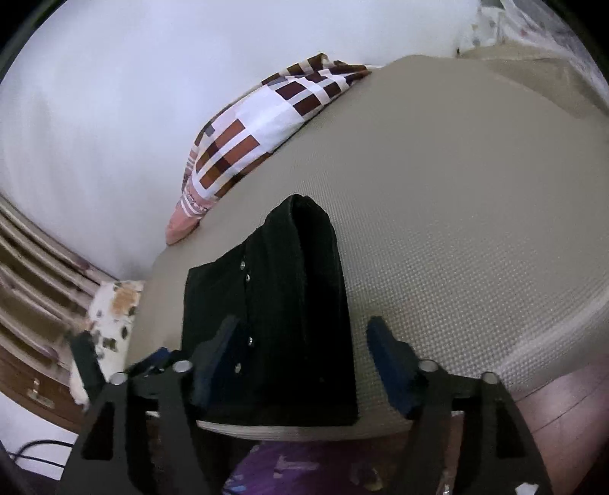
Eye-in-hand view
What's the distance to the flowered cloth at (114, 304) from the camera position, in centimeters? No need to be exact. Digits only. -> 75
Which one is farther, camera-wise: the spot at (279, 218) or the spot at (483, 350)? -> spot at (279, 218)
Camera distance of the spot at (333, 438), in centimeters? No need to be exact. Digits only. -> 14
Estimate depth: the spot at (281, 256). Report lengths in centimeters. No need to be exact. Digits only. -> 18
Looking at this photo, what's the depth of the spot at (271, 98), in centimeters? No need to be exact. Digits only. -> 43
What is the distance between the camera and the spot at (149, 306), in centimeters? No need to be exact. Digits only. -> 62
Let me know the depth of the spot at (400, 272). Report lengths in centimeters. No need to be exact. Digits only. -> 17
